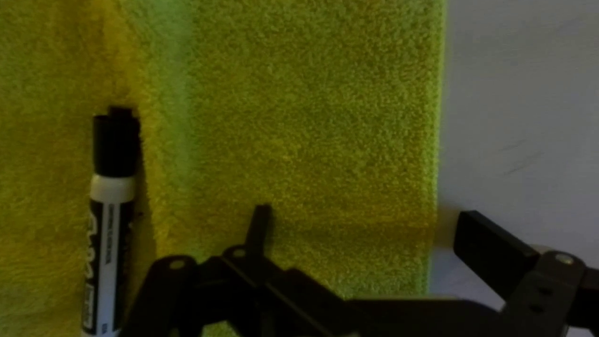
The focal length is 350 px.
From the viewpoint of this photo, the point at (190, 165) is 0.156 m away.
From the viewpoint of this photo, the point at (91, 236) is 0.162 m away.
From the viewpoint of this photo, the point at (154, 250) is 0.169 m away.
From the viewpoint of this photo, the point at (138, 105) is 0.151 m away.
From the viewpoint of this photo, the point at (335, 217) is 0.156 m away.
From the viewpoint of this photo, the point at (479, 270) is 0.140 m away.
